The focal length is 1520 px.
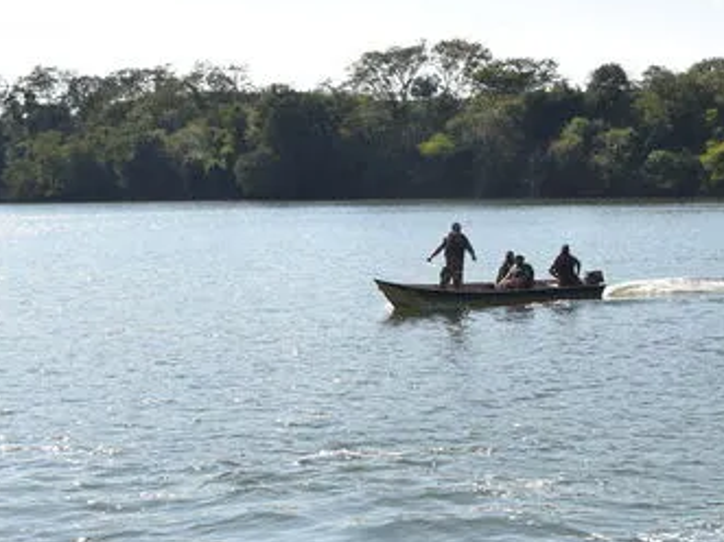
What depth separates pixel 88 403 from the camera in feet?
60.0

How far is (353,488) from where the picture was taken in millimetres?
12352

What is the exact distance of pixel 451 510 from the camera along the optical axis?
11.3m

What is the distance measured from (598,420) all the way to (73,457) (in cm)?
516

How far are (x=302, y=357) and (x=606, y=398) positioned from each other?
6.74m

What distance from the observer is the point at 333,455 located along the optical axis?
13960 mm

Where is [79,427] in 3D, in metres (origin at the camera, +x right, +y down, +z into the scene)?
(-2.95, 1.66, 16.36)

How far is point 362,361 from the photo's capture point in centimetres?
2181

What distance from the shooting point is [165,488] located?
12.7 m

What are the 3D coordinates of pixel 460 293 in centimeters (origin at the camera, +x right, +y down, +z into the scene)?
(182, 43, 2808)

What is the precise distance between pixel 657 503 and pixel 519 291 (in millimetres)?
17350

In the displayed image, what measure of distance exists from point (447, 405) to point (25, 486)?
17.6ft

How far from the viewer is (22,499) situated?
12565 millimetres

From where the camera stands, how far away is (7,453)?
14861 millimetres

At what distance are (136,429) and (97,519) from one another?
14.6ft

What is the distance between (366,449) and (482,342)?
949 centimetres

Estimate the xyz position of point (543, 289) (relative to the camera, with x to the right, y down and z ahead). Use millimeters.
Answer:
(3442, 351, 28708)

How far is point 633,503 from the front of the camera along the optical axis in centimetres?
1116
